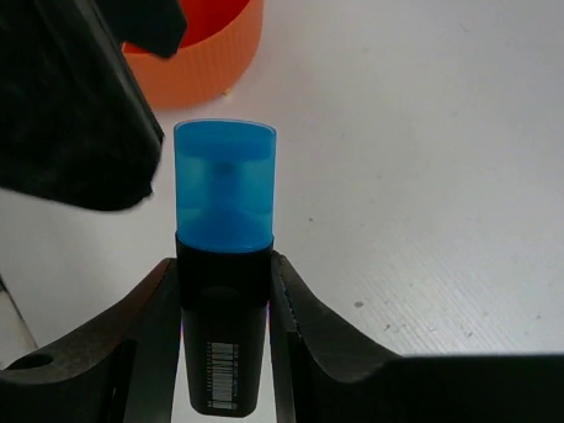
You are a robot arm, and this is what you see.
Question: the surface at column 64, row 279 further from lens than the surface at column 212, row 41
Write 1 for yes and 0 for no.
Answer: 1

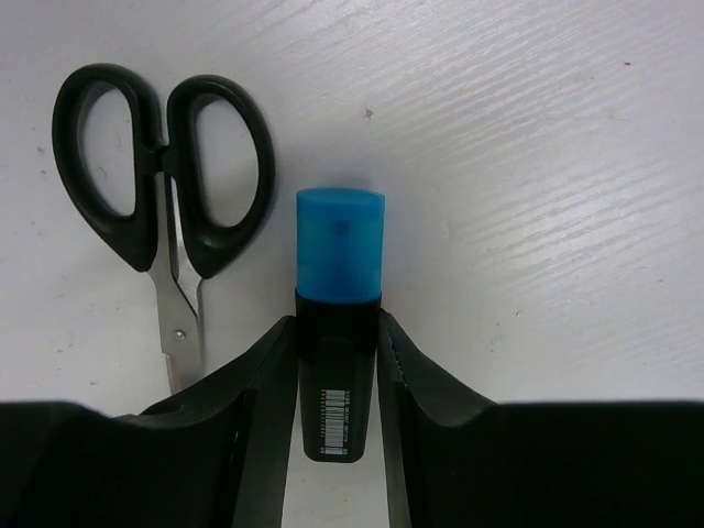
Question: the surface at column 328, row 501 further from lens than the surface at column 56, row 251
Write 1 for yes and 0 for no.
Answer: 1

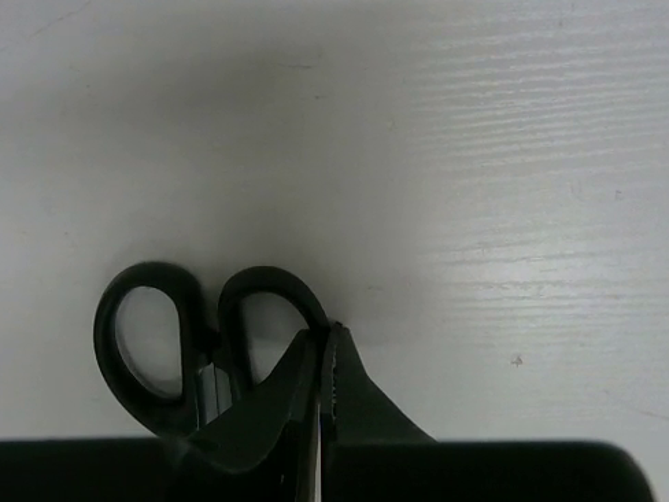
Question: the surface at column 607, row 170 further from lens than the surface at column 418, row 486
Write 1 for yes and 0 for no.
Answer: 1

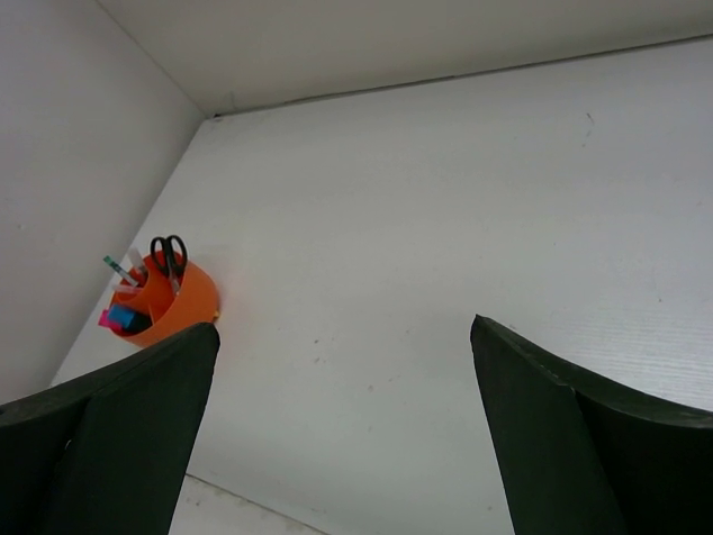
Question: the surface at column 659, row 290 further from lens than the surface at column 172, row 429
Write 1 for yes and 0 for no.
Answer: 1

